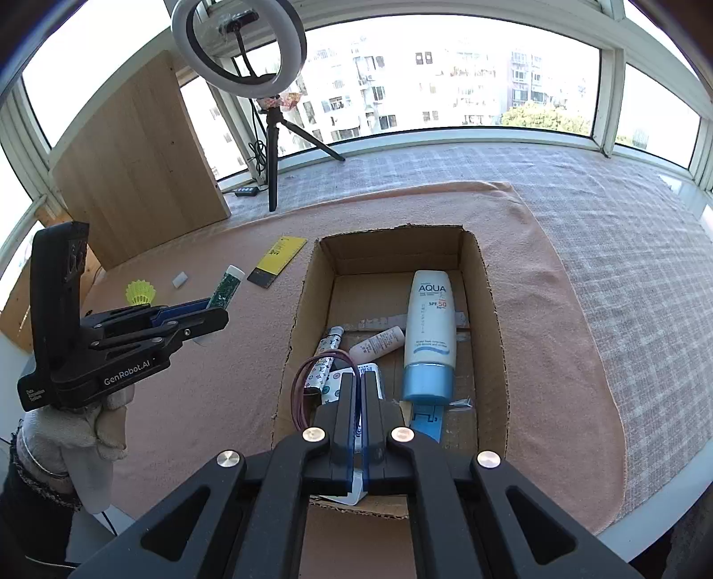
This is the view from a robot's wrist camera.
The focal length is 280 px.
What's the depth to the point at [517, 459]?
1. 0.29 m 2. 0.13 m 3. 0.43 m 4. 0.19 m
4. 0.19 m
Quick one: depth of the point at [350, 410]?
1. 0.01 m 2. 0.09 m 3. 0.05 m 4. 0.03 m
2. 0.09 m
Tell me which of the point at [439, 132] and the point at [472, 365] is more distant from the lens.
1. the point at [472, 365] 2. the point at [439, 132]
2. the point at [439, 132]
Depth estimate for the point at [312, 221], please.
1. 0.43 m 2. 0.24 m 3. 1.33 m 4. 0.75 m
1. 0.43 m
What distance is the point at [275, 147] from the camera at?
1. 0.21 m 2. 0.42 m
2. 0.42 m
